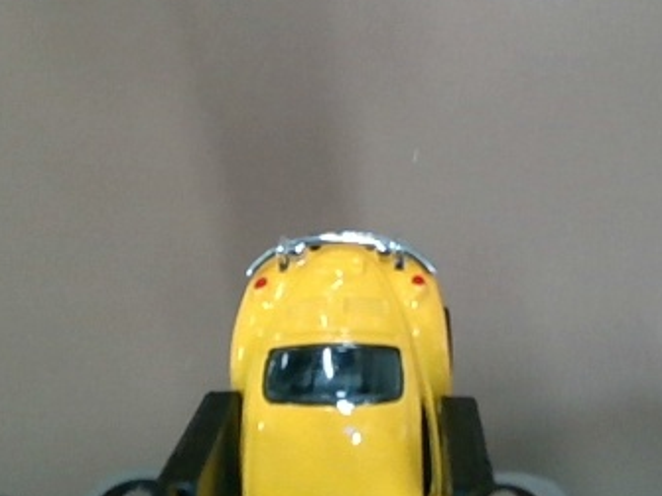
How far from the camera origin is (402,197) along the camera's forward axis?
0.279 meters

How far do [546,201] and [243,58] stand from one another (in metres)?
0.122

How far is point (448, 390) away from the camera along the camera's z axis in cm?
16.4

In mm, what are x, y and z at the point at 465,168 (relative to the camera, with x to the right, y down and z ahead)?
(49, -29, 273)

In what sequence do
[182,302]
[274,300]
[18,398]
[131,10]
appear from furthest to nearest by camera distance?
[18,398] > [182,302] > [131,10] > [274,300]

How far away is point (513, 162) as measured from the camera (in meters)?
0.270

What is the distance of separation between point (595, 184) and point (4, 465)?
259 mm

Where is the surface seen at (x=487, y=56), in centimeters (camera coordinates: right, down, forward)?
(5.6, -6.8, 26.3)

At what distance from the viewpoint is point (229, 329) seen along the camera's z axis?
301 mm

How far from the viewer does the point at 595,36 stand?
255 millimetres

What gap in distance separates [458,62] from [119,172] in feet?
0.438

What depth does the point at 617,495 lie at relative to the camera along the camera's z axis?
0.956 ft

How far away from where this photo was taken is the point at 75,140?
29.4cm

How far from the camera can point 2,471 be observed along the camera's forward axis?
330 millimetres

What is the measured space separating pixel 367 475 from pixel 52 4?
0.721 feet

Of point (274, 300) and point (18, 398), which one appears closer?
point (274, 300)

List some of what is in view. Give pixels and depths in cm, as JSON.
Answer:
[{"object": "yellow beetle car", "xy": [333, 424], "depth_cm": 14.9}]

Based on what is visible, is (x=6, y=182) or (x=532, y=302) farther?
(x=6, y=182)
